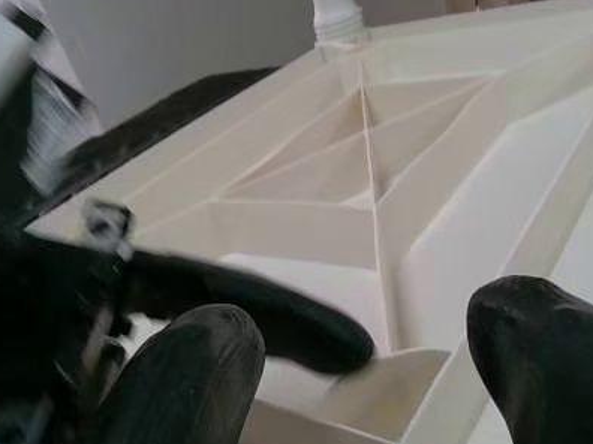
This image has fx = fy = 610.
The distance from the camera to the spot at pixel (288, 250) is 35cm.
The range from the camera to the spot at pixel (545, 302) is 8cm.
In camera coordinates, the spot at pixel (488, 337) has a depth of 9cm.
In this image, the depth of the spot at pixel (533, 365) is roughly 8cm.
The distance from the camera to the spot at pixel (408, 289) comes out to 28cm.
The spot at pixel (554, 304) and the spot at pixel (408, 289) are 21cm apart.
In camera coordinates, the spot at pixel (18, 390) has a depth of 13cm.
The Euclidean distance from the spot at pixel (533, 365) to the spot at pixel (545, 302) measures 1cm.
